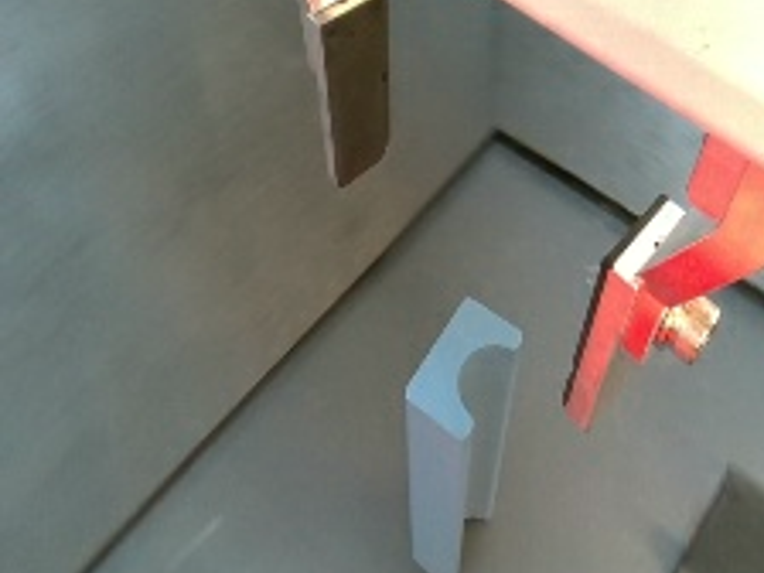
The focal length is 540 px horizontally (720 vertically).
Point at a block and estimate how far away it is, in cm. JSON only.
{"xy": [458, 404], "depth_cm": 16.7}
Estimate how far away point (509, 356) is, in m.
0.180
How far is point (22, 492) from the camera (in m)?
0.224
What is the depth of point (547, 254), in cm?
33.7
